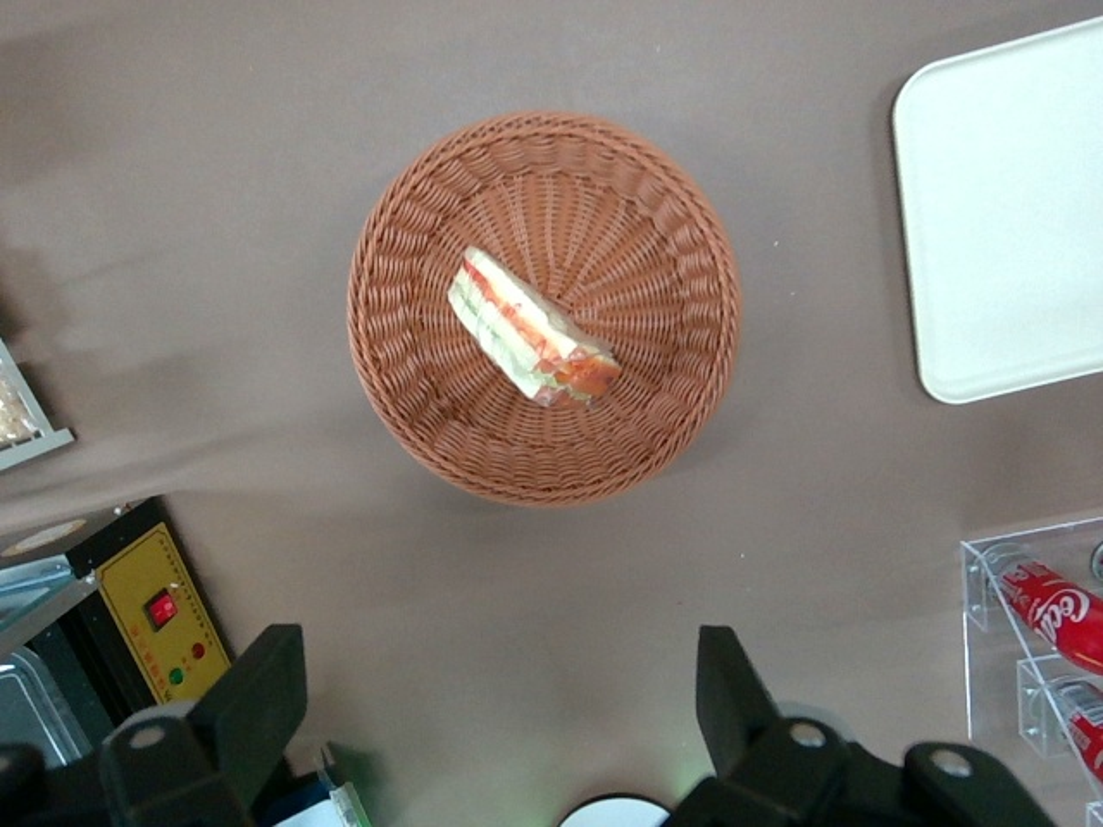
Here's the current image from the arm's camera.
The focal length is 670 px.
Compute the depth of the cream tray in camera coordinates. Don't guess: give "NOT_FOUND" if it isn't shown. -> 52.4 cm.
Estimate the sandwich's real width, not how big it looks in the image. Don't guess: give "NOT_FOUND" if it isn't shown. -> 5.6 cm.
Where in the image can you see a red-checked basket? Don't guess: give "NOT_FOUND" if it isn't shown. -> NOT_FOUND
